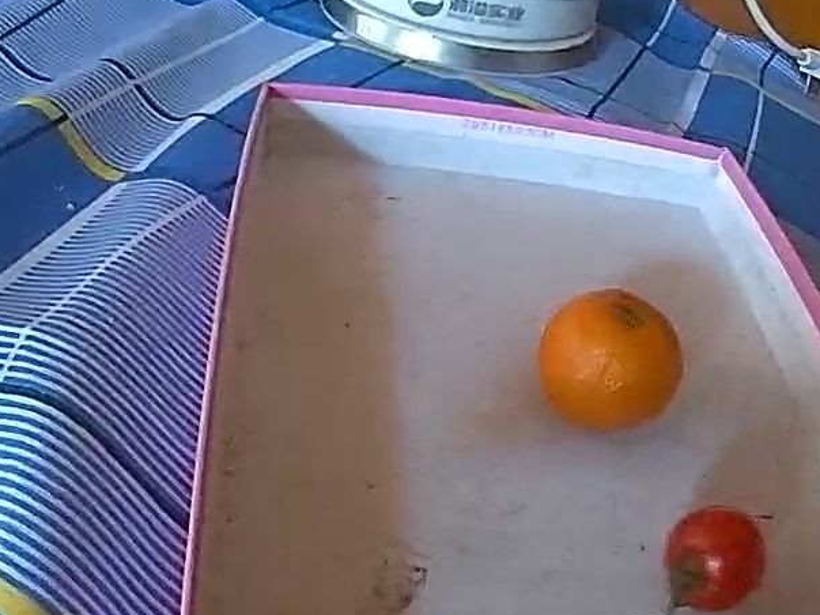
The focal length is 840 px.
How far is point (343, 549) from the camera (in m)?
0.197
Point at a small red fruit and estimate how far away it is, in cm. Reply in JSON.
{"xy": [717, 547], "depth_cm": 18.4}
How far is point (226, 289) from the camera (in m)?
0.216
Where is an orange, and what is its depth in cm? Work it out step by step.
Pixel: (611, 357)
Endpoints: (599, 289), (619, 427)
Apparent size = sqrt((619 - 599)**2 + (427 - 289)**2) = 139 px
True size ~ 3.7 cm
Distance from the camera = focal length * true size / apparent size = 840 * 3.7 / 139 = 22.4 cm
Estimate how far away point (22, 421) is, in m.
0.194
